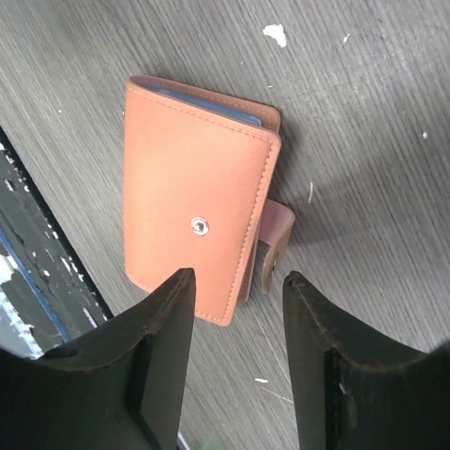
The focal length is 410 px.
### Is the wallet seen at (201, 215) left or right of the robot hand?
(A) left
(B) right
A

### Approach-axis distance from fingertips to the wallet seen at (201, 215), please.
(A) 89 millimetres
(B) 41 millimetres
B

